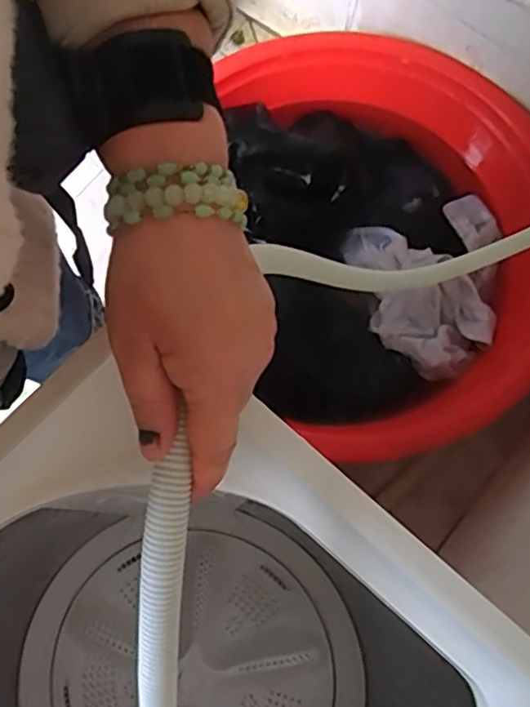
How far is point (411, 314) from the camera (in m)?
1.10
